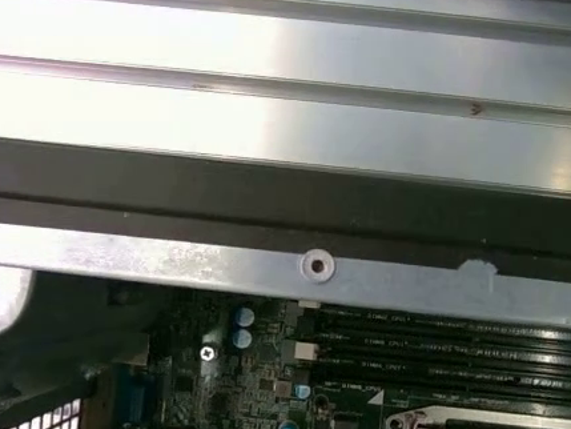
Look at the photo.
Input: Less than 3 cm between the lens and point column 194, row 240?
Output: No
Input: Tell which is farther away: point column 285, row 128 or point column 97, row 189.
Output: Point column 285, row 128
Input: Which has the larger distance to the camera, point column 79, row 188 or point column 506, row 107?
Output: Point column 506, row 107
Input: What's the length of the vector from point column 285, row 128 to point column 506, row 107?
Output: 10.7 cm
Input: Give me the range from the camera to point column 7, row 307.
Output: 8.2 cm
